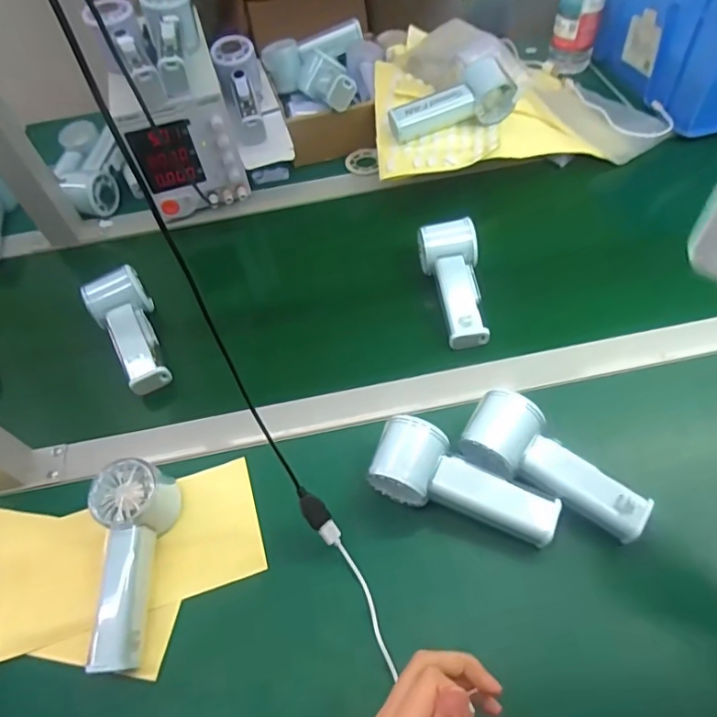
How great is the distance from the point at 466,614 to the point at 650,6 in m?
0.829

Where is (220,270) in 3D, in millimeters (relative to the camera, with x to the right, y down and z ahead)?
(-206, -132, 771)

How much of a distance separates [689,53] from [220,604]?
33.03 inches

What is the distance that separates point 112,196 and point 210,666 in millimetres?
606

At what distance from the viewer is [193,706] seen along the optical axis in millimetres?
381

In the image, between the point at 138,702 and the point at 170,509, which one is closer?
the point at 138,702

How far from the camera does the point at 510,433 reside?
421 mm

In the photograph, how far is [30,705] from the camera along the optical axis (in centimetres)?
37.9

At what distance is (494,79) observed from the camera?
629mm

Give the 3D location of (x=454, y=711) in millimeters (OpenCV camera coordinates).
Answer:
(49, 181, 265)

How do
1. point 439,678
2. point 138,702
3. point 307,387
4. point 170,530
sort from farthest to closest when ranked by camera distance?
point 307,387 → point 170,530 → point 138,702 → point 439,678

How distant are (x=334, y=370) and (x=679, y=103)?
637 mm

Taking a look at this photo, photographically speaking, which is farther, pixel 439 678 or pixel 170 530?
pixel 170 530

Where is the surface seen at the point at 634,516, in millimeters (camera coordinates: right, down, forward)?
(215, 123, 403)

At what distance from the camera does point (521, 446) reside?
1.386 feet

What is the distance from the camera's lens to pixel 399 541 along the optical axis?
0.453 meters

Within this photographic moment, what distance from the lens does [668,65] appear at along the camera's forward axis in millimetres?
708

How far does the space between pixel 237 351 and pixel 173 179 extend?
29.2 cm

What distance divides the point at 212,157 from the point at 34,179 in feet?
0.689

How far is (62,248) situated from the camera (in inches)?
27.83

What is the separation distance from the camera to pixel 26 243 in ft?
2.340

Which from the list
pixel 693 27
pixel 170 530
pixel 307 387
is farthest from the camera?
pixel 307 387

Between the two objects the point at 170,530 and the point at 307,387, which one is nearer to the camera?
the point at 170,530
